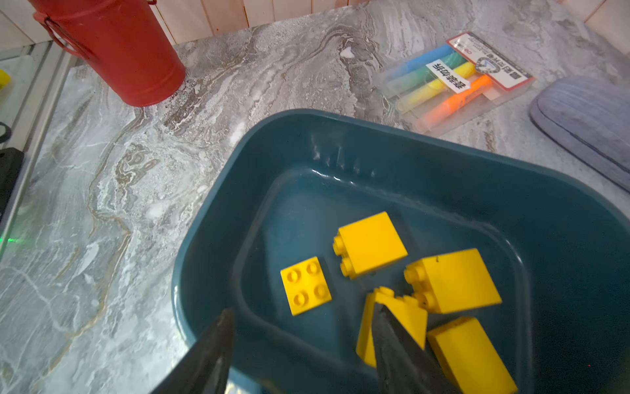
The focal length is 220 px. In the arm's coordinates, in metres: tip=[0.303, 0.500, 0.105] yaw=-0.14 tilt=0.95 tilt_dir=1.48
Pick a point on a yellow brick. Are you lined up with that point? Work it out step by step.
Yellow brick: pixel (368, 245)
Spot straight below the gripper: (305, 316)
Gap right in the picture ≈ 0.047 m
Gap up in the picture ≈ 0.042 m
Picture right, in the arm's axes = (cos(yaw), sin(yaw)) = (cos(-0.14), sin(-0.14)) = (0.990, -0.140)
Picture up, in the arm's axes = (-sin(yaw), cos(yaw)) = (0.140, 0.990)
Move = gap right × picture right + gap up × picture up = 0.047 × (0.990, -0.140) + 0.042 × (0.140, 0.990) = (0.052, 0.035) m
Goal = tip + move = (0.303, 0.500) + (0.052, 0.035) = (0.355, 0.535) m
Length of the move = √(0.052² + 0.035²) = 0.063 m
Lined up (within 0.02 m)? 0.063 ≥ 0.02, so no
